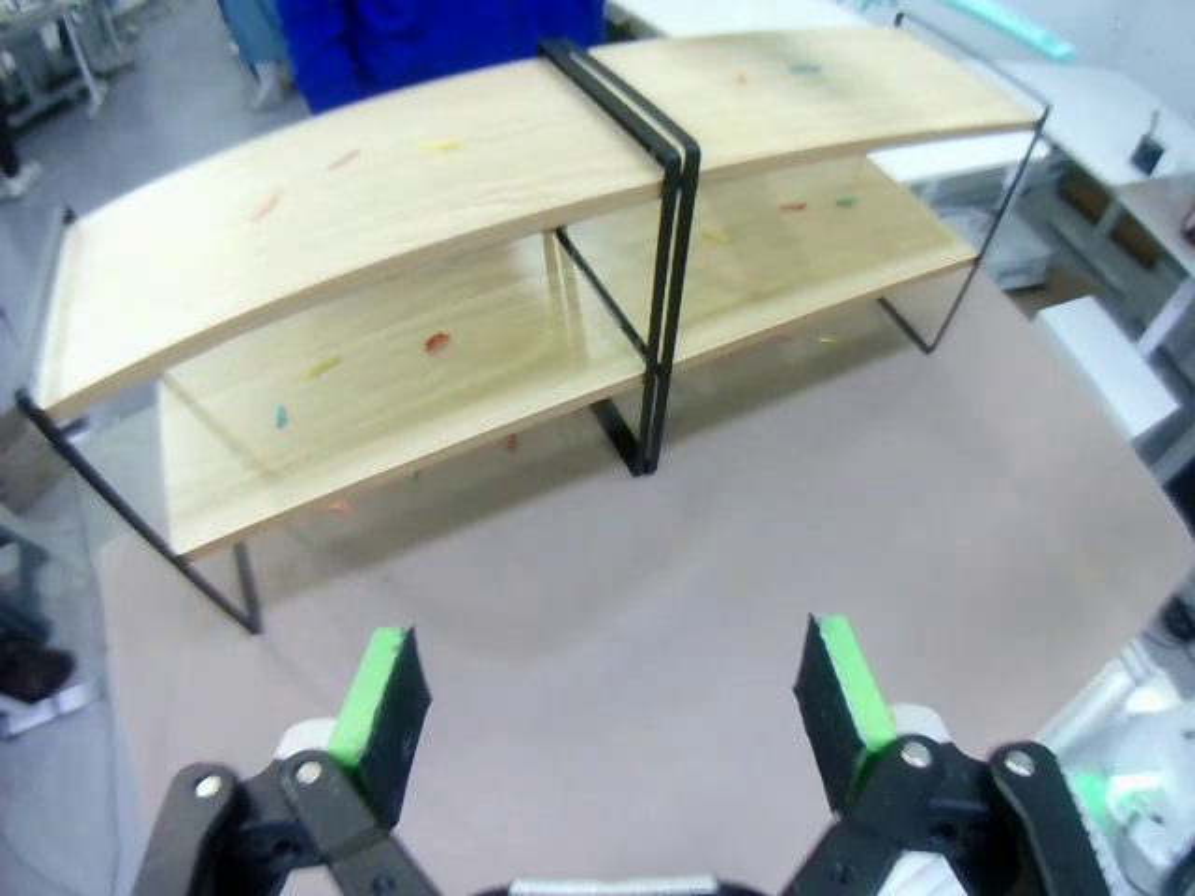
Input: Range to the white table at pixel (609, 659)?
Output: about 0.572 m
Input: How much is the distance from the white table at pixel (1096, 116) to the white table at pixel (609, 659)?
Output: about 1.803 m
